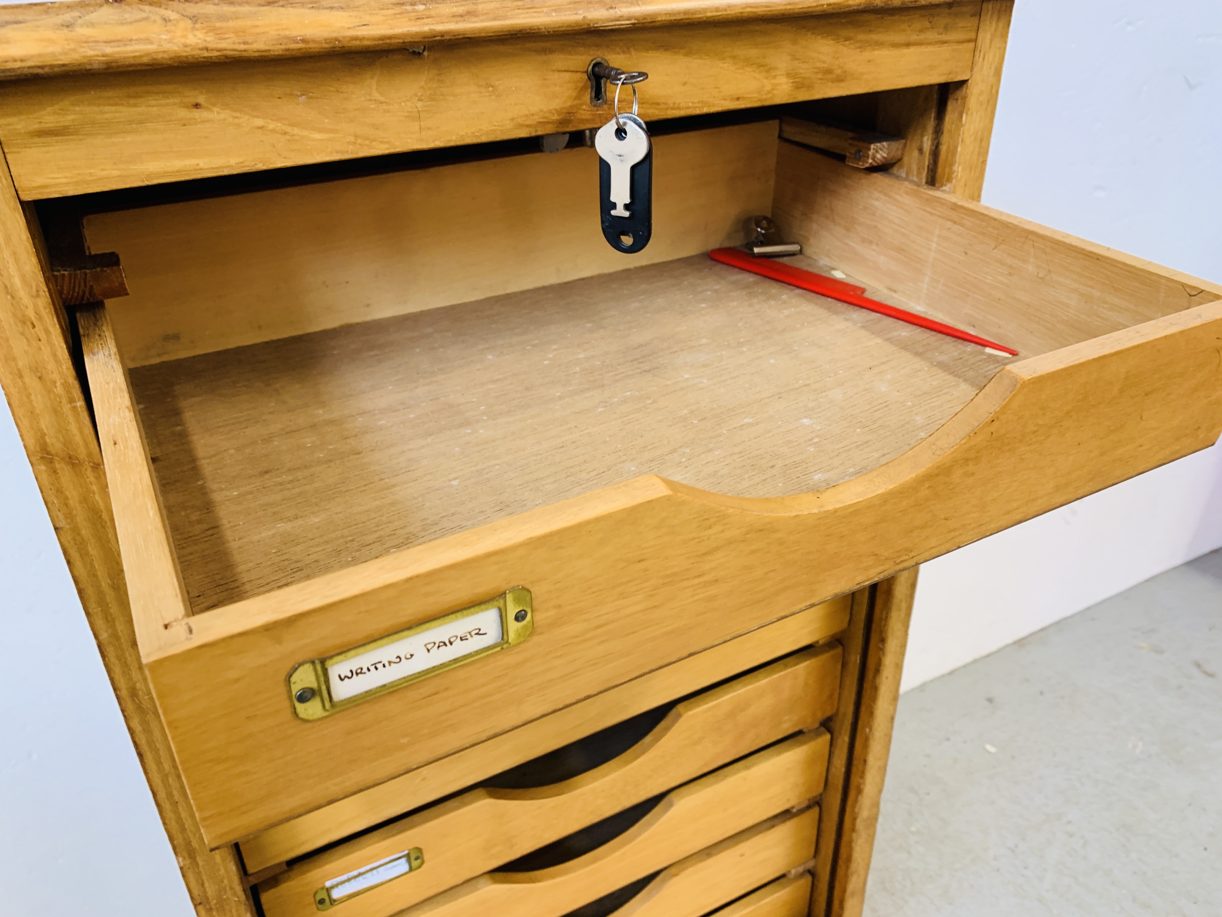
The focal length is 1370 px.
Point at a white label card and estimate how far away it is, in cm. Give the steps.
Location: (414, 654)
Edges: (328, 685), (500, 623)
Size in the image = √((500 − 328)² + (685 − 623)²) = 183 px
True size ≈ 5.9 cm
Distance from the camera = focal length × true size ÷ size in the image = 1370 × 5.9 ÷ 183 = 44.2 cm
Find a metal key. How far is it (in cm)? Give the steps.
Location: (621, 157)
Edges: (621, 215), (623, 116)
Size in the image = √((623 − 621)² + (215 − 116)²) = 99 px
True size ≈ 4.1 cm
Distance from the camera = focal length × true size ÷ size in the image = 1370 × 4.1 ÷ 99 = 56.7 cm
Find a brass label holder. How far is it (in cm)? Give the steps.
Location: (409, 654)
Edges: (290, 701), (532, 608)
Size in the image = √((532 − 290)² + (701 − 608)²) = 259 px
True size ≈ 8.4 cm
Distance from the camera = focal length × true size ÷ size in the image = 1370 × 8.4 ÷ 259 = 44.4 cm
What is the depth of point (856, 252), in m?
0.735
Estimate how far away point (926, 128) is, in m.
0.688
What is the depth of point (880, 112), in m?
0.715
